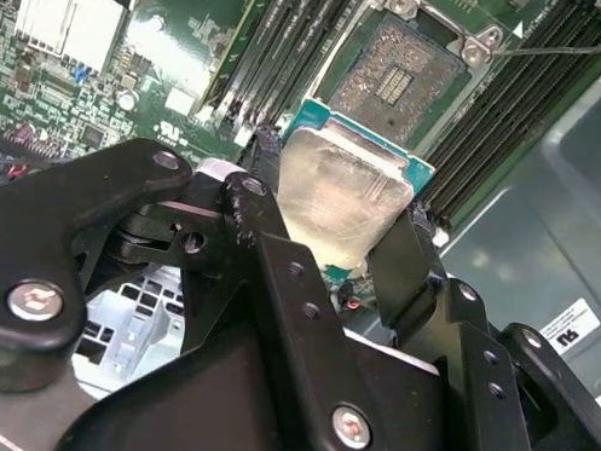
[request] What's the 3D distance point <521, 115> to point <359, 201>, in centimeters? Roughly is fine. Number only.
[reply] 16
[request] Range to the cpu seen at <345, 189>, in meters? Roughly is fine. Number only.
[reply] 0.14
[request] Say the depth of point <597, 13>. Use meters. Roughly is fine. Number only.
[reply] 0.22
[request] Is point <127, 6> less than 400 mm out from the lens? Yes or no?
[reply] Yes.
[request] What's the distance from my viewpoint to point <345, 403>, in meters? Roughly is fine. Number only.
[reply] 0.06
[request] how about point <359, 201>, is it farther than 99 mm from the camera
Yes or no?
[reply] Yes.
